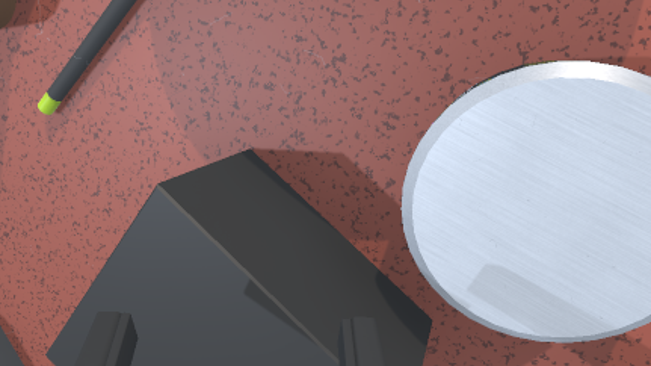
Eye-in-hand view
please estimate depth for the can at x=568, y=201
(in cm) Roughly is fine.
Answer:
Looking through the camera, the can at x=568, y=201 is about 14 centimetres away.
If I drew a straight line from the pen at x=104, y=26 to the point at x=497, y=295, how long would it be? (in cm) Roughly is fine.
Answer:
Measured in 3D, the distance from the pen at x=104, y=26 to the point at x=497, y=295 is 19 centimetres.
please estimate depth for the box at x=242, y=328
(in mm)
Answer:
The camera sees the box at x=242, y=328 at a depth of 149 millimetres.
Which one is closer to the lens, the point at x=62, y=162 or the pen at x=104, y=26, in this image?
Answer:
In this photo, of the point at x=62, y=162 and the pen at x=104, y=26, the one closer to the camera is the pen at x=104, y=26.
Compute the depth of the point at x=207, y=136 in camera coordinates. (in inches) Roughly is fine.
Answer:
The point at x=207, y=136 has a depth from the camera of 8 inches.
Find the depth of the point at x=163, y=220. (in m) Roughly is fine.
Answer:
Measured from the camera, the point at x=163, y=220 is 0.15 metres away.
